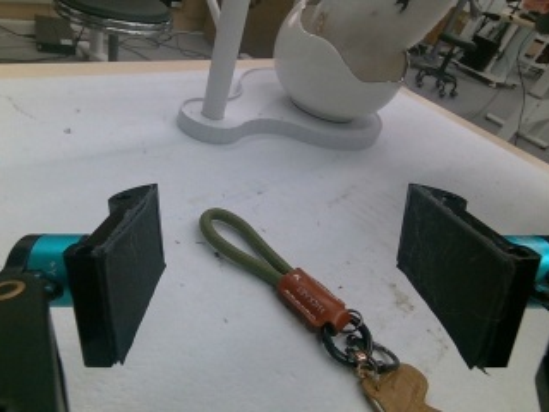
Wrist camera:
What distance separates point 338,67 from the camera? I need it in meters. 0.333 m
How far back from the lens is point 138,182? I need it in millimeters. 245 mm
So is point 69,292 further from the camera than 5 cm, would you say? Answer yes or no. yes
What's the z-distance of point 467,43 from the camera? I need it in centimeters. 340.0 cm
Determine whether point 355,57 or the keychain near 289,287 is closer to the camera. the keychain near 289,287
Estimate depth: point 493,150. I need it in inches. 20.6 in
